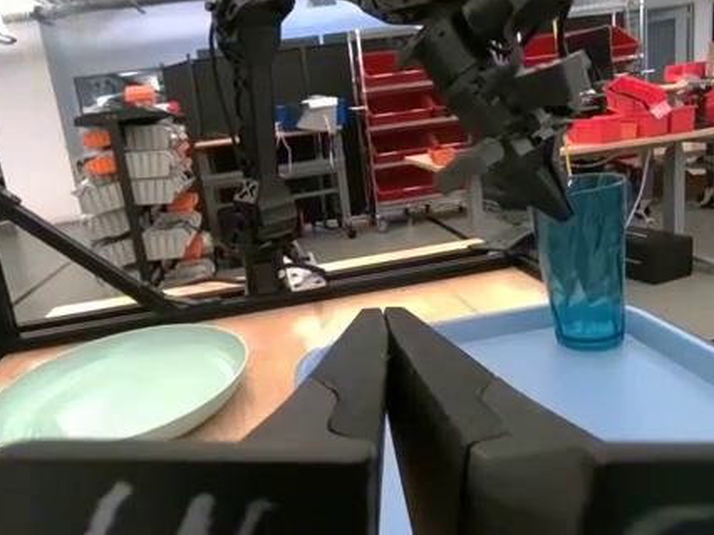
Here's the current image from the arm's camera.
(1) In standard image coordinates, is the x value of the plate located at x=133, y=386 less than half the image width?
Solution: yes
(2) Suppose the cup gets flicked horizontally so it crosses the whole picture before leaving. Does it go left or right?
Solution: left
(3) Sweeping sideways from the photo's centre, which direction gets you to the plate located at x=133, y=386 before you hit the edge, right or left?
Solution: left
